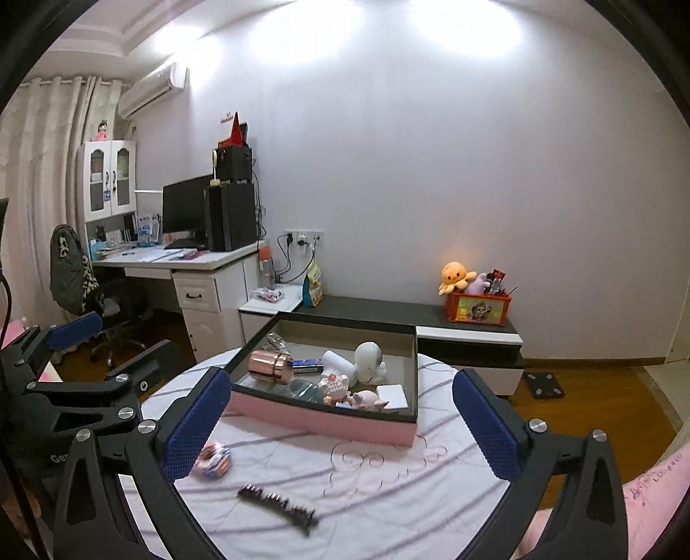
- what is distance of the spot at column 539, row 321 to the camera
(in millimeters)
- The camera is 1320 mm from the spot at column 539, row 321.
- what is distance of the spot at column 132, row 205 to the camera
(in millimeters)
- The camera is 1756 mm from the spot at column 132, row 205.
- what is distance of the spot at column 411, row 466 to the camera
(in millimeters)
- The camera is 259 mm from the spot at column 411, row 466.
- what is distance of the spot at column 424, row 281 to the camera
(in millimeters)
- The camera is 1436 mm from the spot at column 424, row 281.
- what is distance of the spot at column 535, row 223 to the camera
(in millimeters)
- The camera is 1151 mm from the spot at column 535, row 223.
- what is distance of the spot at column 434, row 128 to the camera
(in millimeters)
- The camera is 1137 mm from the spot at column 434, row 128.
